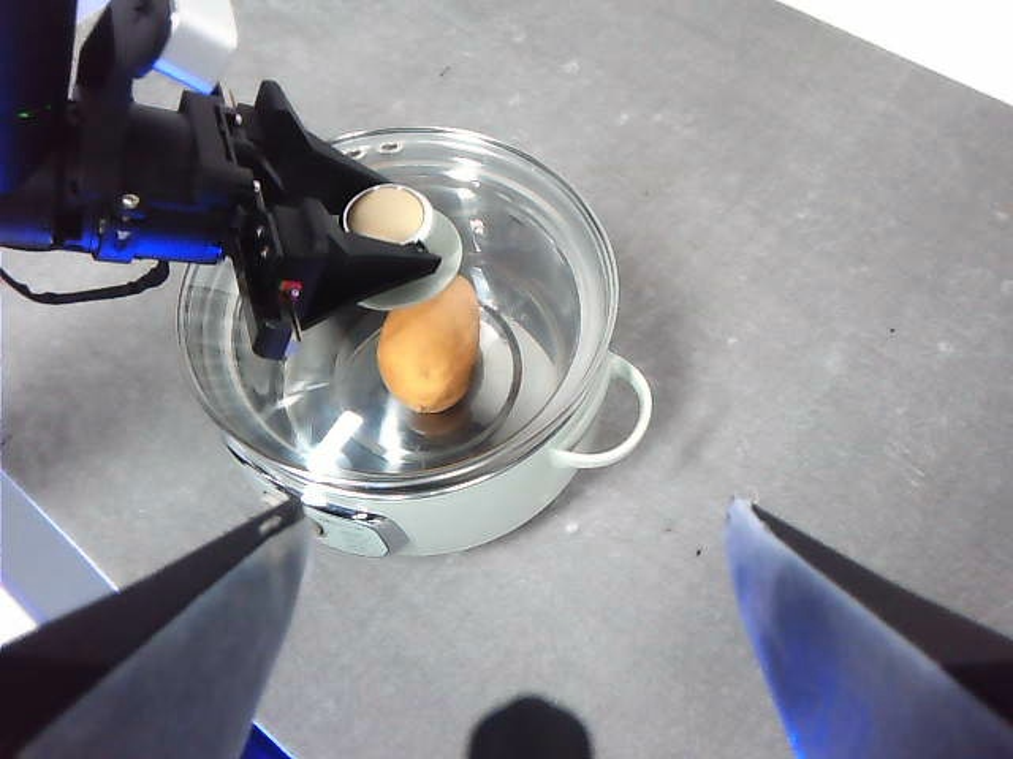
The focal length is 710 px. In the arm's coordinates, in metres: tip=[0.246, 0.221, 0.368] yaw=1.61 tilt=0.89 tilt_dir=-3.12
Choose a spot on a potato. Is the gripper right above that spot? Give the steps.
Potato: at (428, 351)
Where the gripper would land: (497, 703)
Error right in the image ~ -0.048 m
Error up in the image ~ 0.184 m
Image right, in the arm's axes = (cos(yaw), sin(yaw)) = (cos(1.61), sin(1.61)) = (-0.039, 0.999)
Image up, in the arm's axes = (-sin(yaw), cos(yaw)) = (-0.999, -0.039)
Move = error right * image right + error up * image up = -0.048 * (-0.039, 0.999) + 0.184 * (-0.999, -0.039) = (-0.182, -0.055) m
Goal = tip + move = (0.246, 0.221) + (-0.182, -0.055) = (0.064, 0.166) m
Length of the move = sqrt((-0.182)**2 + (-0.055)**2) = 0.190 m
Lined up (within 0.02 m)? 0.190 >= 0.02, so no
